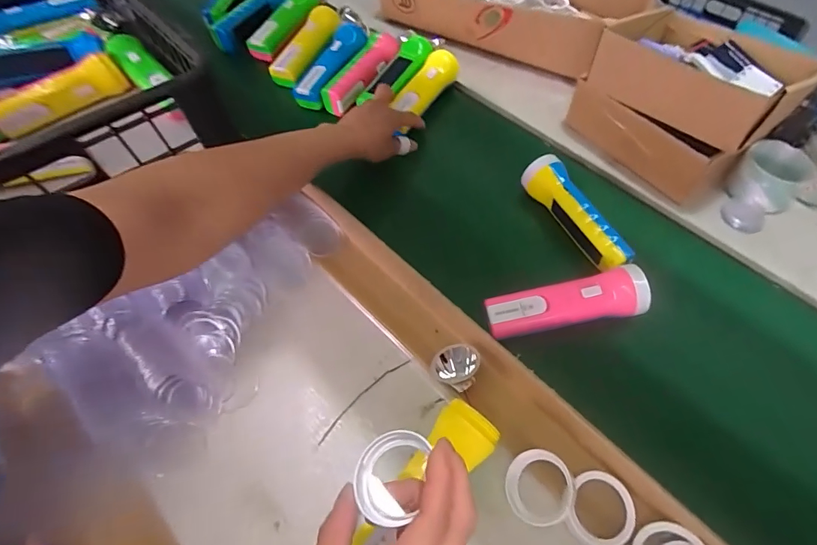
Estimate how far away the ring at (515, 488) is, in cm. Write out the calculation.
Edge pixels: (538, 448), (538, 528)
Real size ≈ 6.4 cm
Size in the image = 528 − 448 = 80 px
Focal length ≈ 420 px
Depth = focal length × real size / size in the image = 420 × 6.4 / 80 = 33.6 cm
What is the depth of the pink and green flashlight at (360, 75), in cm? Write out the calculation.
Edge pixels: (325, 109), (396, 38)
Real size ≈ 14.8 cm
Size in the image = √((396 − 325)² + (109 − 38)²) = 100 px
Depth = focal length × real size / size in the image = 420 × 14.8 / 100 = 62.2 cm
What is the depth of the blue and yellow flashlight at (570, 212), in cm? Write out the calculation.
Edge pixels: (532, 161), (616, 267)
Real size ≈ 15.8 cm
Size in the image = √((616 − 532)² + (267 − 161)²) = 135 px
Depth = focal length × real size / size in the image = 420 × 15.8 / 135 = 49.2 cm
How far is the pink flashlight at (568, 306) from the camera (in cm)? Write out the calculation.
Edge pixels: (487, 321), (650, 288)
Real size ≈ 17.0 cm
Size in the image = √((650 − 487)² + (321 − 288)²) = 166 px
Depth = focal length × real size / size in the image = 420 × 17.0 / 166 = 43.0 cm
